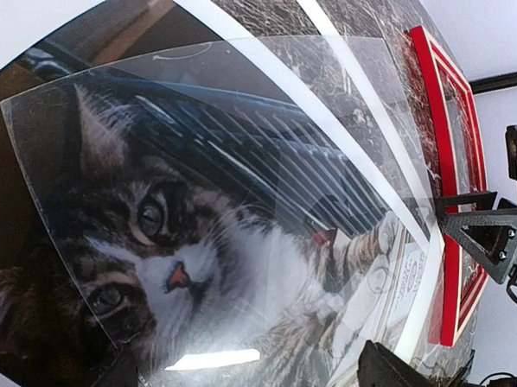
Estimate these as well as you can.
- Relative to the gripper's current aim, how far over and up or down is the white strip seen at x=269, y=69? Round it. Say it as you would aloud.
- one centimetre to the right and nine centimetres up
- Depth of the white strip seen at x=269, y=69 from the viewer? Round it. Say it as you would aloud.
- fourteen centimetres
